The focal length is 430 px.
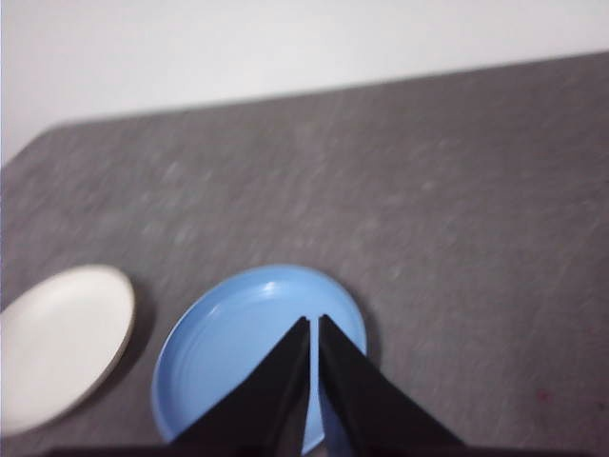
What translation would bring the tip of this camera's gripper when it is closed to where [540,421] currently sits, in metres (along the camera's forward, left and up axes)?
(0.197, -0.169, -0.115)

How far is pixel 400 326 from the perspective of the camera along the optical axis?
402mm

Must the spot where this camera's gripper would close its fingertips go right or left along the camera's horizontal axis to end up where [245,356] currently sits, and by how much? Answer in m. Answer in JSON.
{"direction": "left", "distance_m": 0.064}

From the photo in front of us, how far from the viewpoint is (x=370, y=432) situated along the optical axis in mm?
69

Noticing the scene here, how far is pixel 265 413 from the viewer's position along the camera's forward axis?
0.075m

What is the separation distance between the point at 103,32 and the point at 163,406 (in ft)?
2.235

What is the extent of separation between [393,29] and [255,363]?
0.539 metres

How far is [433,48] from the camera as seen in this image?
2.216ft

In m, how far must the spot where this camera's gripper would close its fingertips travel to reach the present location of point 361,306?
0.313

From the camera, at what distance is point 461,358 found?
0.367 metres

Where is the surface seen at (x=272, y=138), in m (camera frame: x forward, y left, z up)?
(0.687, 0.063, 0.142)

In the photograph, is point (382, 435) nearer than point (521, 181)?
Yes

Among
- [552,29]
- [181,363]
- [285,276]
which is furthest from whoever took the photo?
[552,29]

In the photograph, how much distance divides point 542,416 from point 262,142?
0.525 meters

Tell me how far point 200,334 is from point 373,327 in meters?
0.176

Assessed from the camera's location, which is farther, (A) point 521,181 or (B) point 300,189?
(B) point 300,189

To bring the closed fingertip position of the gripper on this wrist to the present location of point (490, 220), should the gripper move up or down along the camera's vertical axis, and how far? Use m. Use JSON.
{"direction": "up", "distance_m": 0.037}

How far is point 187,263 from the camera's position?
0.533 metres

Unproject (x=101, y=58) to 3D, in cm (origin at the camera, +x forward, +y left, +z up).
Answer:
(80.7, 39.4, 31.6)

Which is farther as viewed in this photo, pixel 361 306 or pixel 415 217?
pixel 415 217

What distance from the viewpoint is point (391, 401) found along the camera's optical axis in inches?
3.06

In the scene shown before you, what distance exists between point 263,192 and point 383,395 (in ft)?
1.733

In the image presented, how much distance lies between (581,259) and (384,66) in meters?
0.446

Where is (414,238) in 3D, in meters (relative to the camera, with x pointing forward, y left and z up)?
(0.472, -0.113, -0.013)

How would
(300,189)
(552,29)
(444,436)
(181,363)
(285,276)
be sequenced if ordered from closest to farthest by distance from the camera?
(444,436)
(181,363)
(285,276)
(300,189)
(552,29)

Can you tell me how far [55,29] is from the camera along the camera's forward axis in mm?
782

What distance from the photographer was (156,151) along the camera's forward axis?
750 mm
